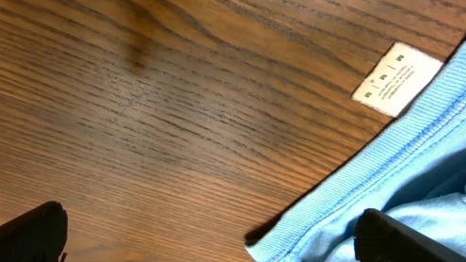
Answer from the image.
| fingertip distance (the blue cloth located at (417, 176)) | 4.2 in |
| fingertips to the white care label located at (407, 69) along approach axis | 1.6 in |
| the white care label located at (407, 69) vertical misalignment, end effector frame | up by 1.4 in |
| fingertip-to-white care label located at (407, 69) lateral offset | right by 2.9 in |
